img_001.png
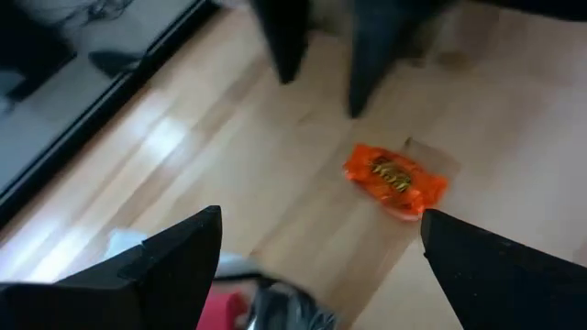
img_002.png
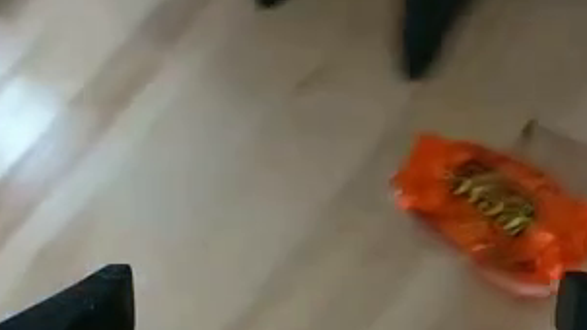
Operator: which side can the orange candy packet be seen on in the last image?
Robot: right
